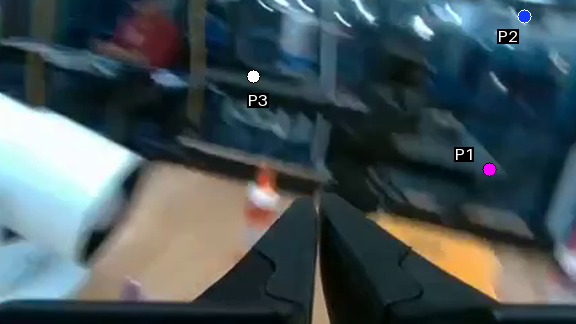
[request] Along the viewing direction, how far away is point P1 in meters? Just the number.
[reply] 1.061
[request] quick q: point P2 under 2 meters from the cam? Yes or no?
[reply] Yes
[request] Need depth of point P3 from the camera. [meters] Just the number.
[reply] 1.207
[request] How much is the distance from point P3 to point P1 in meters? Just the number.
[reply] 0.652
